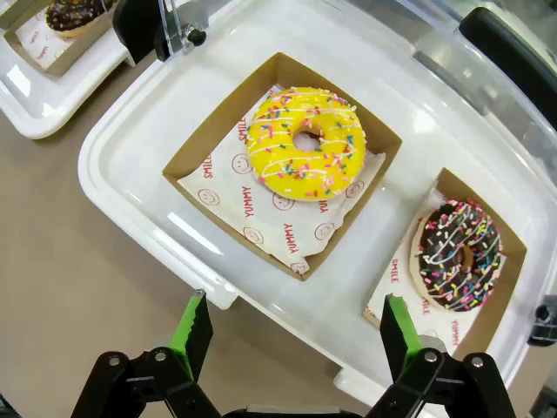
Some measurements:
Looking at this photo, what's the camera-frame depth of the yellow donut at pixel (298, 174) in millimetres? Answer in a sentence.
The photo places the yellow donut at pixel (298, 174) at a depth of 220 mm.
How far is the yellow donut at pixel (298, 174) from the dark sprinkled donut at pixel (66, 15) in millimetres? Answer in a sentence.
The dark sprinkled donut at pixel (66, 15) lies at a distance from the yellow donut at pixel (298, 174) of about 305 mm.
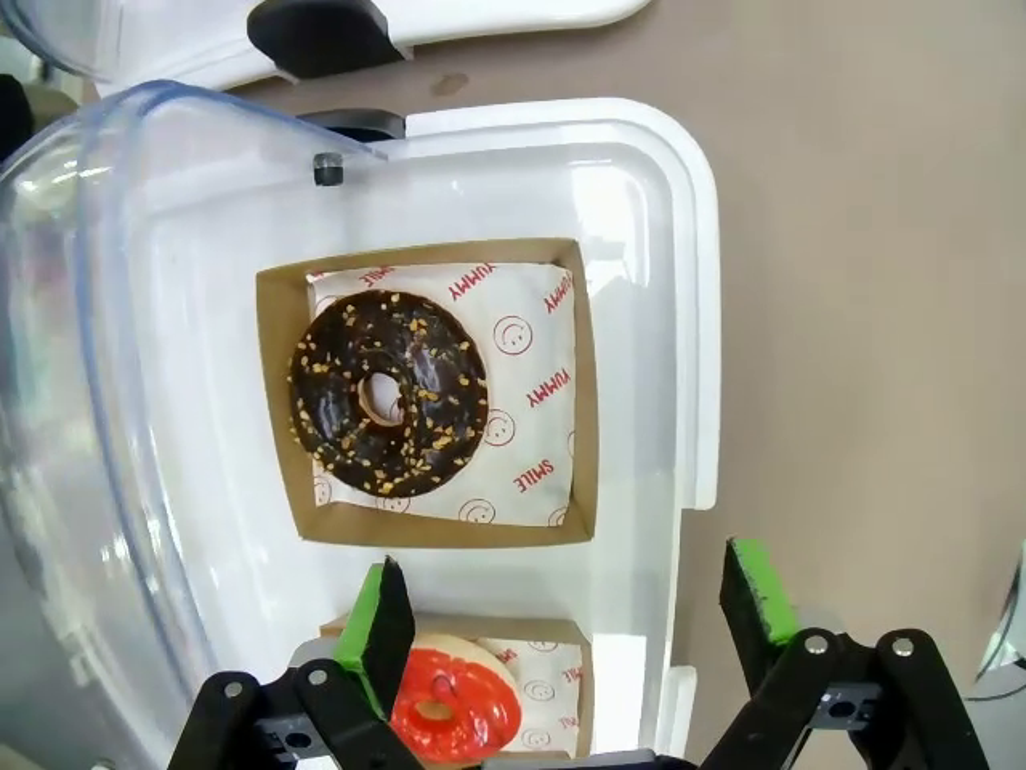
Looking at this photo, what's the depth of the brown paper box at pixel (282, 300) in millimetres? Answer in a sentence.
The photo places the brown paper box at pixel (282, 300) at a depth of 246 mm.
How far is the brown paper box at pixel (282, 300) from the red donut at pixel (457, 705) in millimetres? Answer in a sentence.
The red donut at pixel (457, 705) lies at a distance from the brown paper box at pixel (282, 300) of about 225 mm.
